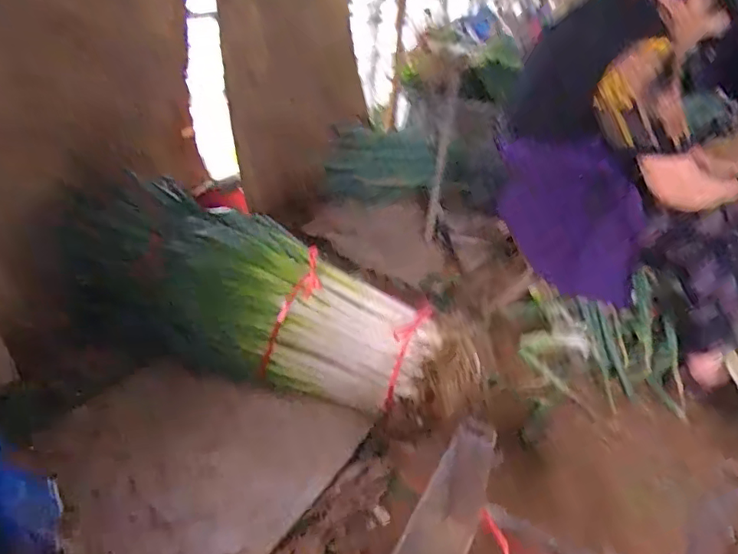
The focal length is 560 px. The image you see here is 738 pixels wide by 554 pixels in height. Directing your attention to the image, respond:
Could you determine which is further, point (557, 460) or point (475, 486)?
point (557, 460)

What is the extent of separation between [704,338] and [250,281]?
1057 millimetres

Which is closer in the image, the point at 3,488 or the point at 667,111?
the point at 3,488

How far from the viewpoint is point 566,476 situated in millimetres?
1096

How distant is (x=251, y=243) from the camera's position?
4.273 feet

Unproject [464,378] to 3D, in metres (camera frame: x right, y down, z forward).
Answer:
(0.191, 0.201, 1.102)

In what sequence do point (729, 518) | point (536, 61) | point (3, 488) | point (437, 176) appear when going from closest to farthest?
point (3, 488), point (729, 518), point (536, 61), point (437, 176)

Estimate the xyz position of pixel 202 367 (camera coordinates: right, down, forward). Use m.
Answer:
(-0.389, 0.213, 1.340)

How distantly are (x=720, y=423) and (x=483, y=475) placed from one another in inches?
32.53

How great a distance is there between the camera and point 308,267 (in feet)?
4.150

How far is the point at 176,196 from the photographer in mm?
1501

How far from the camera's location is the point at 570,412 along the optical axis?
116.4cm

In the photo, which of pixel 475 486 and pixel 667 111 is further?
pixel 667 111

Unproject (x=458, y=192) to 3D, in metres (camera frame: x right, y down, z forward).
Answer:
(0.308, -0.290, 1.902)

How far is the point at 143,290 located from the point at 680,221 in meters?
1.198

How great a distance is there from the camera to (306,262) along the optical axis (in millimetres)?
1282

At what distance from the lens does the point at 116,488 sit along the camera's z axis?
3.361 ft

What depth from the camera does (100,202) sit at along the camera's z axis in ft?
4.204

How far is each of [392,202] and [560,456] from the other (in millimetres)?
1112

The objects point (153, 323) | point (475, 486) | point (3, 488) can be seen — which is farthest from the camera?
point (153, 323)

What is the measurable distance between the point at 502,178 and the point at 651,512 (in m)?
1.030

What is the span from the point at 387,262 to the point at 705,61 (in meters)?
1.465

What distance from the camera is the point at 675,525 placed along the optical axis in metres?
1.006
